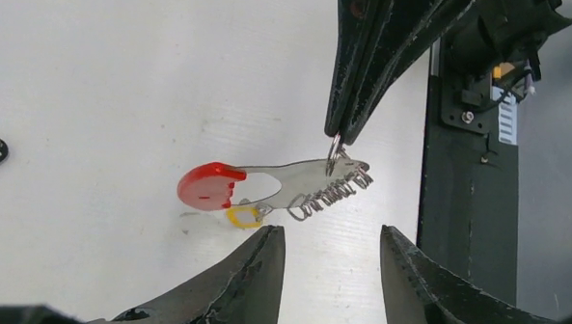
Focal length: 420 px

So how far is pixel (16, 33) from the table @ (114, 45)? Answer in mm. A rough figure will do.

78 mm

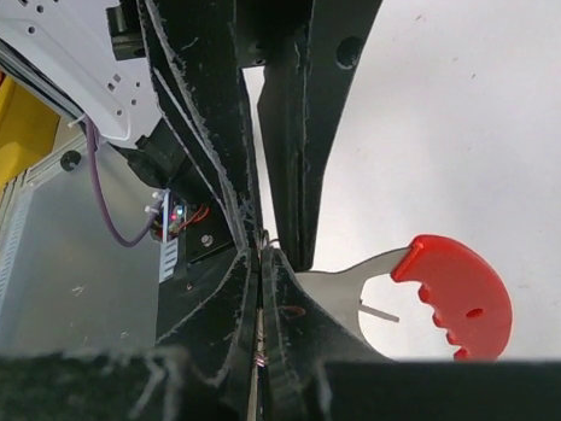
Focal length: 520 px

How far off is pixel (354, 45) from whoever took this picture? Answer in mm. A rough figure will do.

137 mm

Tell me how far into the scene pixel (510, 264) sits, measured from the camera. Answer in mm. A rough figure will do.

401 mm

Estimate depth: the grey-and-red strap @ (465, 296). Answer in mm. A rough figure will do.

191 mm

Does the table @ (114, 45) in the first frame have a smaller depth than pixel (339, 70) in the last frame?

no

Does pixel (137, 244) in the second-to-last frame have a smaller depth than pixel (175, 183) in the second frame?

yes

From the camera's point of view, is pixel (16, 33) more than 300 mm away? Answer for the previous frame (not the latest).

yes

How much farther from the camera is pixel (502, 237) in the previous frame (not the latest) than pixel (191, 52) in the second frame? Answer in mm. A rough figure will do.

336 mm

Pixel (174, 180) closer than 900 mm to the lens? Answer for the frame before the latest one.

yes

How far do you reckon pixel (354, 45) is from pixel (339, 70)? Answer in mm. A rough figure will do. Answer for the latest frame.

7 mm

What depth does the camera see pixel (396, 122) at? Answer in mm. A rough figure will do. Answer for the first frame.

463 mm

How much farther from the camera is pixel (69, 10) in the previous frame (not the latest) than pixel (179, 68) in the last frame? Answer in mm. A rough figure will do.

290 mm

